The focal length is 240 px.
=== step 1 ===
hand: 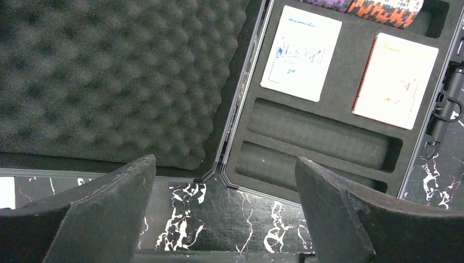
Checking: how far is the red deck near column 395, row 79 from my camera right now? approximately 25cm
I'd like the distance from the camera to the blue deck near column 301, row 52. approximately 26cm
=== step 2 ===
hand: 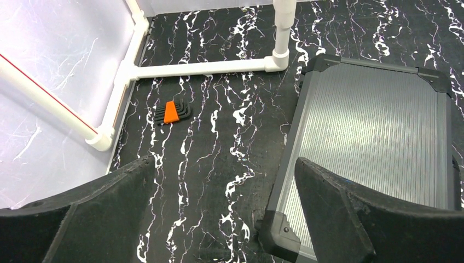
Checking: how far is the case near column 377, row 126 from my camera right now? approximately 33cm
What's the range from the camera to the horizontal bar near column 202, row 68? approximately 53cm
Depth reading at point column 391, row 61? approximately 49cm
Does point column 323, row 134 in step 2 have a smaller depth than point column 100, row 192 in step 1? no
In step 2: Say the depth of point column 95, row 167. approximately 47cm
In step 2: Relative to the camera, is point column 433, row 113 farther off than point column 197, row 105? no
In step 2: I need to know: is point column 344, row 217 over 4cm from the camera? yes
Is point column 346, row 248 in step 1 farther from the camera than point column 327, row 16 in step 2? no
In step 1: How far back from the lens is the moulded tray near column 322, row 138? approximately 29cm
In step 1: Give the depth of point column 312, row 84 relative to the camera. approximately 26cm
